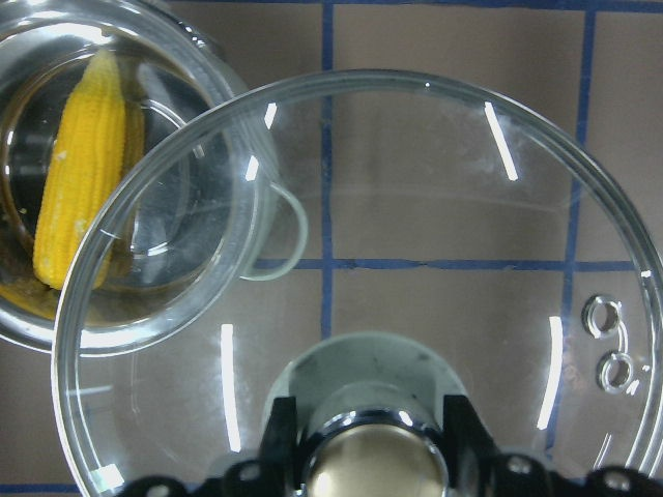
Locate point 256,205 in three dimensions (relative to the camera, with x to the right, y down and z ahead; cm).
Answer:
(-4.7, -2.3, 27.7)

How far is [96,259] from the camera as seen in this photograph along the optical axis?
18.4cm

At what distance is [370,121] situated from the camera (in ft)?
1.222

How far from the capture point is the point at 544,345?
0.468 meters

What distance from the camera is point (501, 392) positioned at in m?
0.477

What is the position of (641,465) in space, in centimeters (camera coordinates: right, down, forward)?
(12.7, 9.2, 19.8)

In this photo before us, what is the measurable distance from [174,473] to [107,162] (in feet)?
0.823

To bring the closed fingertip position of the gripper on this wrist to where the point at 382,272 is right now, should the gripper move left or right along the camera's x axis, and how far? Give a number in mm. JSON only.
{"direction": "right", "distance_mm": 32}

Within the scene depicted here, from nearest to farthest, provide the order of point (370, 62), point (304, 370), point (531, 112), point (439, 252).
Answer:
1. point (304, 370)
2. point (531, 112)
3. point (370, 62)
4. point (439, 252)

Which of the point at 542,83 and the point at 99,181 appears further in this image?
the point at 542,83

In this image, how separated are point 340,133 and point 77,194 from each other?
8.06 inches

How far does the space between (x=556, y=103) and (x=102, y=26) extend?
377 mm

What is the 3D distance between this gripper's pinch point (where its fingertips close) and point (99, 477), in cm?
11.6

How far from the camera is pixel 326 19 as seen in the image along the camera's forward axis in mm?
419

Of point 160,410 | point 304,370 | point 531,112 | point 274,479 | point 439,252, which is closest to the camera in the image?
point 274,479

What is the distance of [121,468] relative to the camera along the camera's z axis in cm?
20.1

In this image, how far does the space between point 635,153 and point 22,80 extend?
0.523 metres

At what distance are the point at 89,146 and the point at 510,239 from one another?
36.8cm

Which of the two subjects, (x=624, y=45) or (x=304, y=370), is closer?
(x=304, y=370)

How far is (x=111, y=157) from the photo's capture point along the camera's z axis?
1.164 feet

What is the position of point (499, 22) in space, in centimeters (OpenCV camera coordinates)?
(14.4, -19.9, 42.5)

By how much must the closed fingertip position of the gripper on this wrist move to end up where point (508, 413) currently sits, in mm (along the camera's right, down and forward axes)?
(159, 108, 318)

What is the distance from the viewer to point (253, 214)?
0.281m

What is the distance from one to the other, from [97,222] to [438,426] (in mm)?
142

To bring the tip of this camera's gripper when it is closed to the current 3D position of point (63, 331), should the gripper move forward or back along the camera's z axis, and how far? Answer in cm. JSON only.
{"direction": "forward", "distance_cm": 2.5}

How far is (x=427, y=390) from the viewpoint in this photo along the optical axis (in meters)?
0.149

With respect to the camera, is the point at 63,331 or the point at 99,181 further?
the point at 99,181
